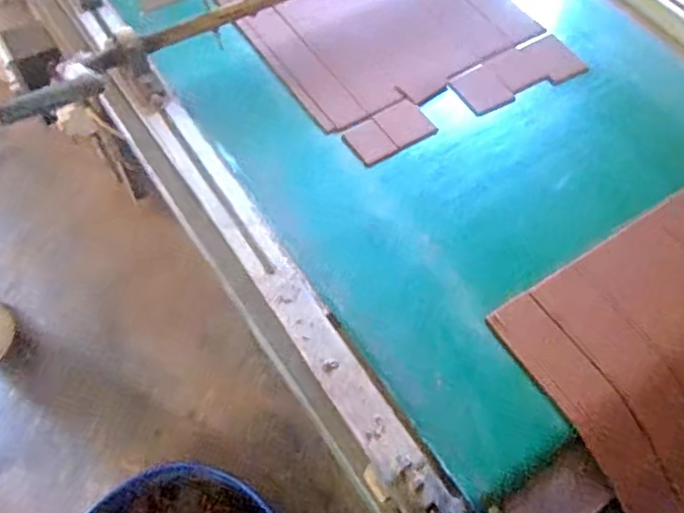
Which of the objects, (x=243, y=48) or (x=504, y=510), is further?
(x=243, y=48)

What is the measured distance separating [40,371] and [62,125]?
63.5 cm

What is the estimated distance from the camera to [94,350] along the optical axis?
1549mm

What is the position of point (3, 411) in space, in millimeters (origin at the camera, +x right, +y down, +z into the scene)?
(-825, 376, 1449)

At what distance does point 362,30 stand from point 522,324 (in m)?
0.56

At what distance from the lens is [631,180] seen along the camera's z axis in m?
0.88

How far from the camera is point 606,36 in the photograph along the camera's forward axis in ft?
3.60

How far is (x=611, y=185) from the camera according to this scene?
873 millimetres

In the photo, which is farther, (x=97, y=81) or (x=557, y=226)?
(x=557, y=226)

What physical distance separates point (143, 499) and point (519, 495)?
2.764ft

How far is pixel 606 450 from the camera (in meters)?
0.71

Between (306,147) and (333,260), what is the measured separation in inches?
7.39

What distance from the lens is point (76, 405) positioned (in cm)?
148.3

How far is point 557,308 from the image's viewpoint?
30.23 inches

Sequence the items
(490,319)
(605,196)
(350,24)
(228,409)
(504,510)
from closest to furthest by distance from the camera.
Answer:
1. (504,510)
2. (490,319)
3. (605,196)
4. (350,24)
5. (228,409)

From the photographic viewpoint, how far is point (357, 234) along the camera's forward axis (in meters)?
0.82

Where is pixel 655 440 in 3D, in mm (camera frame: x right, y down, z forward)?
(367, 215, 708)

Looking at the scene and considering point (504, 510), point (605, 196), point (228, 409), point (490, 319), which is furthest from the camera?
point (228, 409)

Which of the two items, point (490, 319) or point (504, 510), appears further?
point (490, 319)

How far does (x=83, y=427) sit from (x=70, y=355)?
0.20m

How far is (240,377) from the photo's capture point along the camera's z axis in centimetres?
146.5

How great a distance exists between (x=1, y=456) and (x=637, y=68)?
61.83 inches

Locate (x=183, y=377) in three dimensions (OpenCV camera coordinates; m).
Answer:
(-0.394, 0.300, 1.487)
